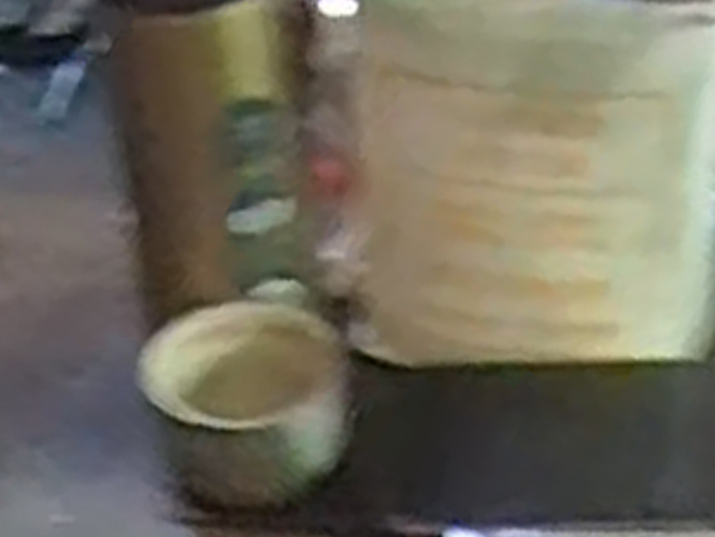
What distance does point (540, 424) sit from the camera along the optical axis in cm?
64.8

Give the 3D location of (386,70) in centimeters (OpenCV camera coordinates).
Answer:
(0.9, -6.1, 55.3)

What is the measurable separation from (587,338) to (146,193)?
15.9 cm

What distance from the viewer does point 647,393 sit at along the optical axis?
65.9 centimetres

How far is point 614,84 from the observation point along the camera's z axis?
539 millimetres

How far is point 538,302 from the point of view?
602 mm

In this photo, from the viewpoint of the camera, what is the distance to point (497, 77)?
544 millimetres

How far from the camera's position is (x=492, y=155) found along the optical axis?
564mm

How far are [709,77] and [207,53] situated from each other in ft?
0.51

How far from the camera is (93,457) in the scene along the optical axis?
2.055 feet

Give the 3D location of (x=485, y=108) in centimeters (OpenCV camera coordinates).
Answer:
(3.9, -4.9, 55.3)

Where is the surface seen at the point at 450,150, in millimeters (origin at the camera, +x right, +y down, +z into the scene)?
(29, -37, 565)

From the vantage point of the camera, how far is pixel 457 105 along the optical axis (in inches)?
21.81

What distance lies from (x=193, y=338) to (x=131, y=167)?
6.2cm

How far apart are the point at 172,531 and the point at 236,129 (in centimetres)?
14.0

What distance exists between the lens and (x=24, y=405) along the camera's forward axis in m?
0.64

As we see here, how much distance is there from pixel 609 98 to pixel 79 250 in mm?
234

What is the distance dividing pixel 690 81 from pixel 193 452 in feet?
0.66
